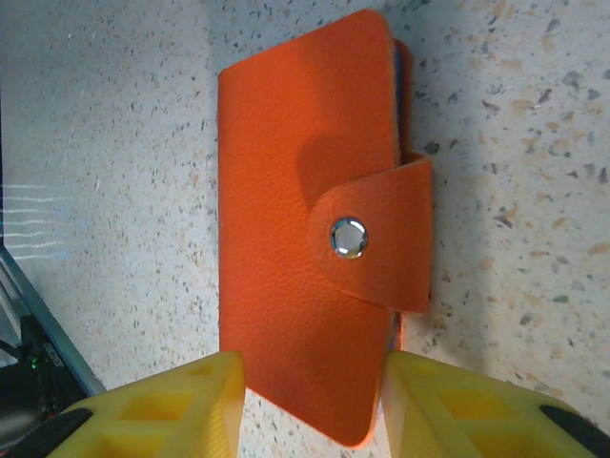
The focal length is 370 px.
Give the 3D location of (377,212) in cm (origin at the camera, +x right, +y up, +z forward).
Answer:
(1.6, 0.5, 8.4)

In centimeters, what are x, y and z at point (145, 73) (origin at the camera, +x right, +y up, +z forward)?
(-8.4, 8.3, 19.3)

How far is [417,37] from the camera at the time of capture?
3.68 inches

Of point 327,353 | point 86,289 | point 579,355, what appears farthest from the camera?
point 86,289

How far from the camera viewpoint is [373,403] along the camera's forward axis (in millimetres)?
86

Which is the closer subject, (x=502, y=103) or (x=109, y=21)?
(x=502, y=103)

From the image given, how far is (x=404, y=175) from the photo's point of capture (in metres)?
0.08

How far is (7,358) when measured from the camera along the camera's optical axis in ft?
1.27

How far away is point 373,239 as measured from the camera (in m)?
0.09

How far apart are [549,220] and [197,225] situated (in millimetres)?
134

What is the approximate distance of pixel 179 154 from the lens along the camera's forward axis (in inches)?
6.84

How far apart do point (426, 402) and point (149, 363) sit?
18.6 centimetres

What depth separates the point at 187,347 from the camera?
0.18 metres

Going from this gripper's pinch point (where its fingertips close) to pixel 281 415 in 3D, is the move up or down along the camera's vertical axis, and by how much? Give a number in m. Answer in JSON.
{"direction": "down", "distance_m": 0.033}

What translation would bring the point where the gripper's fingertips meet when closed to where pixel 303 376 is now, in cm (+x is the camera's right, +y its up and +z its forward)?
(-0.2, -0.4, 0.8)

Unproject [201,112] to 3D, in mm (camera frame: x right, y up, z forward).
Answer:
(-45, 52, 160)

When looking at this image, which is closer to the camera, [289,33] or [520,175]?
[520,175]

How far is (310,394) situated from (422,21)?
0.329ft

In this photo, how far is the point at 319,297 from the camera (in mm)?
97

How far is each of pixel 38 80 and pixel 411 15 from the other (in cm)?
36.9

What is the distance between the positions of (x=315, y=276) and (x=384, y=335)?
23 mm

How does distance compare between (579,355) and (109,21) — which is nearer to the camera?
(579,355)

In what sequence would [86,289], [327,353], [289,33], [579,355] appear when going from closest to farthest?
[579,355], [327,353], [289,33], [86,289]

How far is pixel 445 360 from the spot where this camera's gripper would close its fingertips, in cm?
3.4

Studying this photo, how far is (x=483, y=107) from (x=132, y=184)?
188mm

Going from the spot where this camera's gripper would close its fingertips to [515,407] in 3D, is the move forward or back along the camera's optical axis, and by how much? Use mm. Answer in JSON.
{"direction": "back", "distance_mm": 30}

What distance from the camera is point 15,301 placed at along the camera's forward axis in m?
0.43
